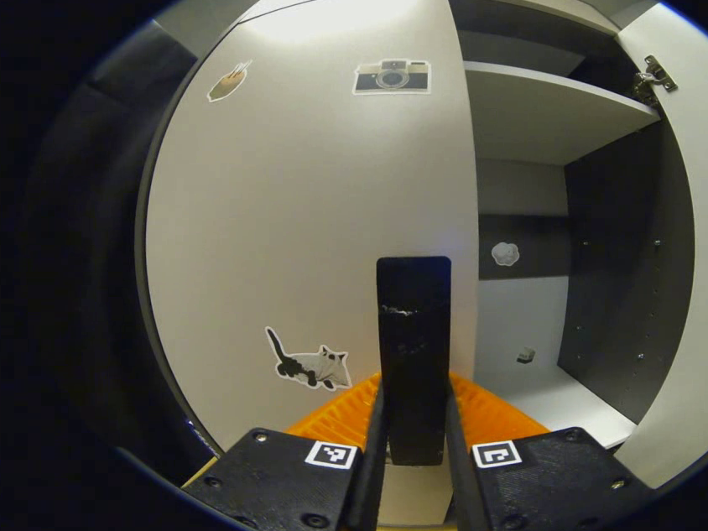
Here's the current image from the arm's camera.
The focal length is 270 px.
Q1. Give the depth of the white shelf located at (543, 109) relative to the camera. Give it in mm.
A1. It's roughly 176 millimetres from the lens.

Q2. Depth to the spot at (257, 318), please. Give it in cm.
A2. It's roughly 15.9 centimetres from the lens.

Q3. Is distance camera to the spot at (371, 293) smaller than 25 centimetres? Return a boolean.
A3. true

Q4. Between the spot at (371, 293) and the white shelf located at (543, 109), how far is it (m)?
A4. That's roughly 0.264 metres.

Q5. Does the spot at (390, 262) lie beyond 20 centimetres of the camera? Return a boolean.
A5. false

